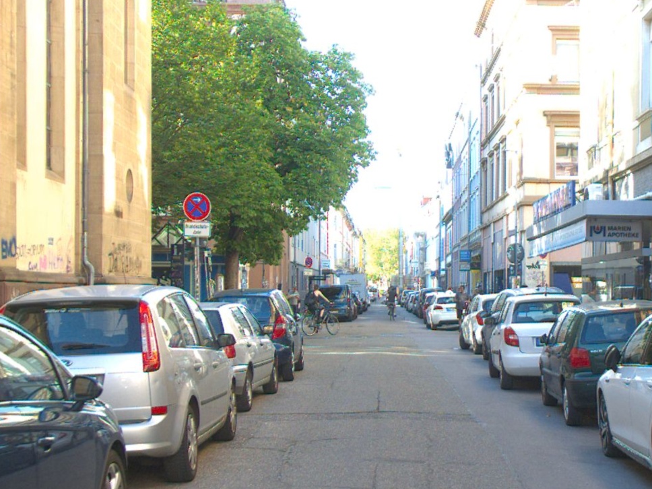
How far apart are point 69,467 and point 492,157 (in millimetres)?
54267

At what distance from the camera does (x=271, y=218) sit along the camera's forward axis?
1535 inches

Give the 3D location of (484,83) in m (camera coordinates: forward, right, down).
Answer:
(63.03, 9.23, -8.91)

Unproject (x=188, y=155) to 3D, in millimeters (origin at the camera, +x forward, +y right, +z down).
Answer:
(28868, -3534, -2205)

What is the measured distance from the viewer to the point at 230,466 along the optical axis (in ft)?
31.7

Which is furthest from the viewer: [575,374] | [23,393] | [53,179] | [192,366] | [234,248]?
[234,248]

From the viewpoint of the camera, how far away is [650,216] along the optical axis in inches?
933

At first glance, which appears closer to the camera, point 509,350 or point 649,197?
point 509,350

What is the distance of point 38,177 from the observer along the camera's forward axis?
68.8ft

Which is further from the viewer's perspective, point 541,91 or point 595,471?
point 541,91

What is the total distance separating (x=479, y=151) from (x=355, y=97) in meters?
25.2

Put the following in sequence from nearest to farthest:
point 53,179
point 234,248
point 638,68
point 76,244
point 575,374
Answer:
point 575,374, point 53,179, point 76,244, point 638,68, point 234,248

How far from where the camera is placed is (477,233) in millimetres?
66786

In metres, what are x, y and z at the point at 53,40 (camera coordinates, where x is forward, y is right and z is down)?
(22.79, -5.49, -3.93)

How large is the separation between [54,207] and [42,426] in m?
17.4

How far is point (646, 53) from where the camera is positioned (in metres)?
24.6

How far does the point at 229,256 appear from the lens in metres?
45.1

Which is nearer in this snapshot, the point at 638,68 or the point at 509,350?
the point at 509,350

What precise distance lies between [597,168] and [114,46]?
42.4 ft

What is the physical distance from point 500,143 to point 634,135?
29.4 meters

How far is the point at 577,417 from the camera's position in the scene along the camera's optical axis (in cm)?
1302

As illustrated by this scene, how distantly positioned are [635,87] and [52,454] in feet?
73.5

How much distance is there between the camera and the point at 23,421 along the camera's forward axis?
5027 millimetres
